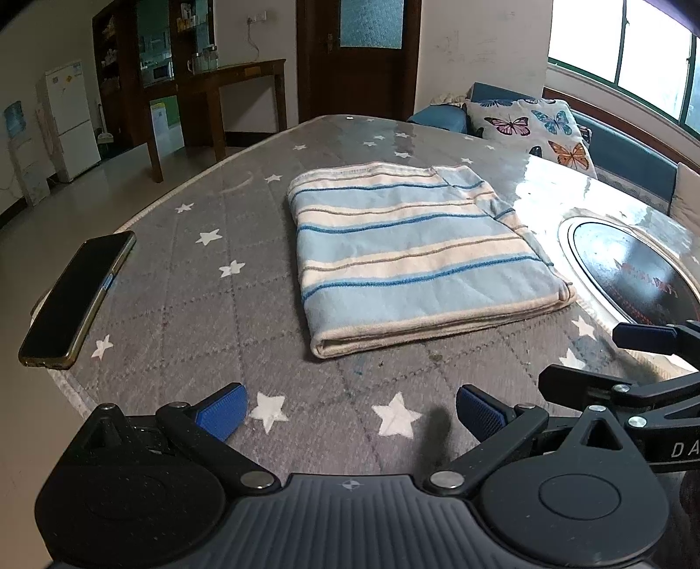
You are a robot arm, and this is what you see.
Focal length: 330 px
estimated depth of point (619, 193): 452 mm
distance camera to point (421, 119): 1151 mm
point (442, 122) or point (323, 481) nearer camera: point (323, 481)
